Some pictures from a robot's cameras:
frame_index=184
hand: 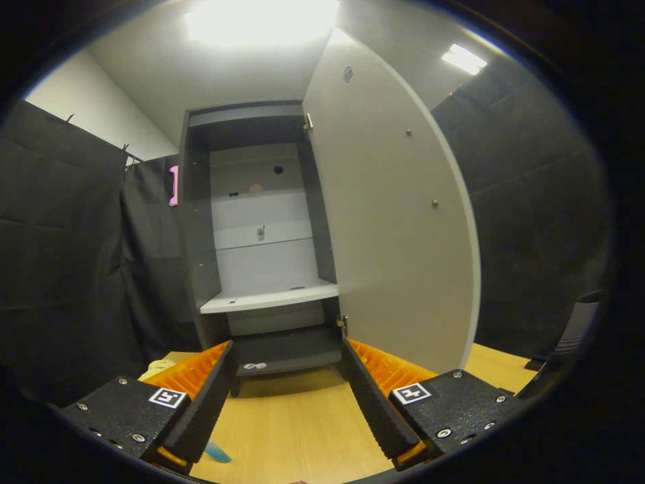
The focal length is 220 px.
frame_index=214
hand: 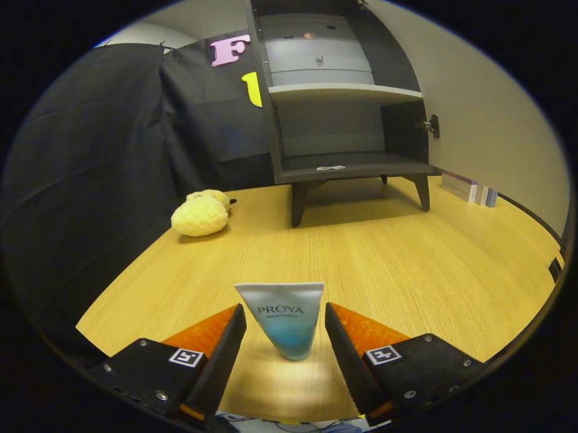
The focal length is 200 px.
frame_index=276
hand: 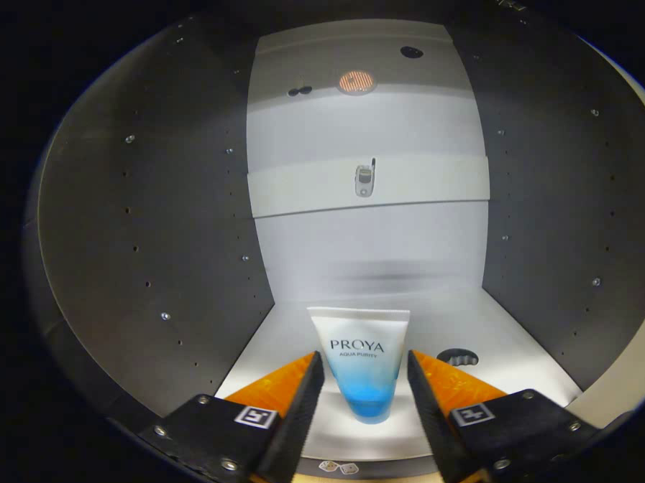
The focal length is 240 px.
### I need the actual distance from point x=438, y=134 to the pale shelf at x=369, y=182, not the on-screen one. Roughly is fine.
13 cm.

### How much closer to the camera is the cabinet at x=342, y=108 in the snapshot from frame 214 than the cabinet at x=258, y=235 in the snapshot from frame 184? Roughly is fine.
24 cm.

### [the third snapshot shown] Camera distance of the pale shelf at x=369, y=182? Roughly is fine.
30 cm.

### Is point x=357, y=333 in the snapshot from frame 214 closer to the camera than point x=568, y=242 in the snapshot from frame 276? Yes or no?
Yes.

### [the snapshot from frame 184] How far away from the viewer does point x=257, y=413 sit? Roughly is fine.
36 cm.

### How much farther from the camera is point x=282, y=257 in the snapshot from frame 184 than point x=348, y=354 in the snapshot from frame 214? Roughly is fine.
67 cm.

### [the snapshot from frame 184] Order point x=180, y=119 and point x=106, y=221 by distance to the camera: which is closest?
Point x=106, y=221.

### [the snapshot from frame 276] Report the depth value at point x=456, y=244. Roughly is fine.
30 cm.

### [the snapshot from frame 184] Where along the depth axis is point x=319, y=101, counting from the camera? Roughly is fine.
43 cm.

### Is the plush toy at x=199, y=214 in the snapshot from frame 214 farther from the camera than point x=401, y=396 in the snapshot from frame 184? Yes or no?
Yes.

